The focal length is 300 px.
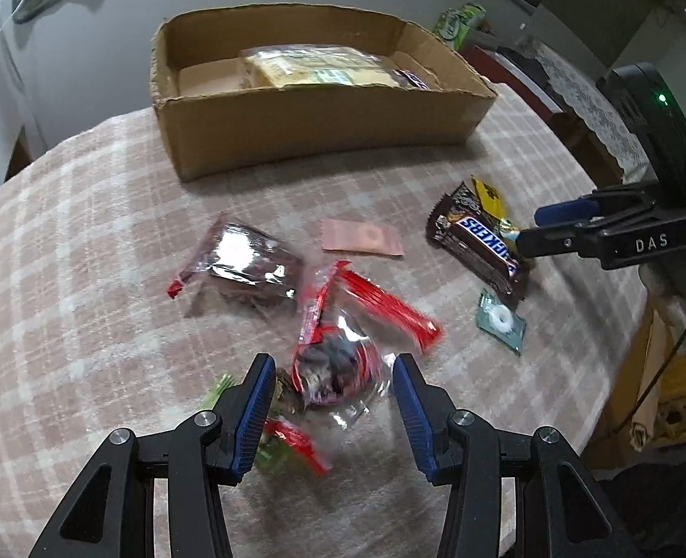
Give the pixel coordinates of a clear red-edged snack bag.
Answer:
(335, 364)

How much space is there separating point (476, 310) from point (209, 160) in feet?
0.620

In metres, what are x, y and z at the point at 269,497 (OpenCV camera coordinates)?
(-0.033, 0.101, 0.110)

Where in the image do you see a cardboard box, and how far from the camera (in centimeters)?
(291,119), 15.4 centimeters

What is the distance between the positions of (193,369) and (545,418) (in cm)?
22.2

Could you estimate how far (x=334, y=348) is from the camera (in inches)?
4.87

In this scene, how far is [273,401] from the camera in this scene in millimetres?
128

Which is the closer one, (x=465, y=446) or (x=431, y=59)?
(x=465, y=446)

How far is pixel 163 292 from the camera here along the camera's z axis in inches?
5.42

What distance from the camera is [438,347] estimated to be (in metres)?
0.162

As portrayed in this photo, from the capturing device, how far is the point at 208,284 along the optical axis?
0.146 meters

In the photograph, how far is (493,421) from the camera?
5.90 inches

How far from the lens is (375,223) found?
18.6 centimetres

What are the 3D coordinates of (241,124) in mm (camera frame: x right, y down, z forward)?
(-54, -84, 142)

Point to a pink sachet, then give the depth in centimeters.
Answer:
[362, 237], 17.6 centimeters

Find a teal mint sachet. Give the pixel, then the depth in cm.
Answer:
(502,320), 17.3 cm

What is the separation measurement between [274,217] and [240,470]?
0.138 m

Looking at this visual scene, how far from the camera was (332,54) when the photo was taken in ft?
0.654

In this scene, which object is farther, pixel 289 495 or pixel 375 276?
pixel 375 276

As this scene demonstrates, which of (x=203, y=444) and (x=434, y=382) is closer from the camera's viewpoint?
(x=203, y=444)

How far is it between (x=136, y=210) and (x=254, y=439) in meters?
0.152
